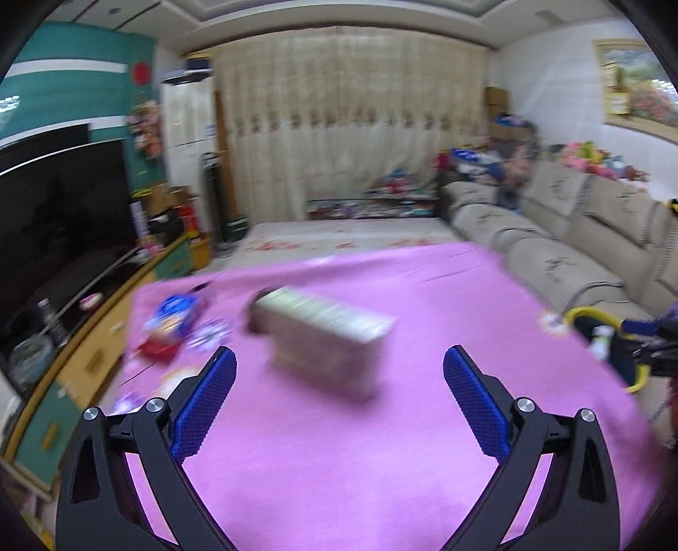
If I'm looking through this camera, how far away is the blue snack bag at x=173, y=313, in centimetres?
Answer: 29.6 cm
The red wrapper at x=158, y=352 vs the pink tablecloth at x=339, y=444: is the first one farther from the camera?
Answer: Yes
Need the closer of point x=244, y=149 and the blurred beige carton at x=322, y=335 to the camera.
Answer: The blurred beige carton at x=322, y=335
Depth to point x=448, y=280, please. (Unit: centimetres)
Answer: 38.6 cm
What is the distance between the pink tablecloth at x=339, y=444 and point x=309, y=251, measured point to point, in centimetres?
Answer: 167.8 cm
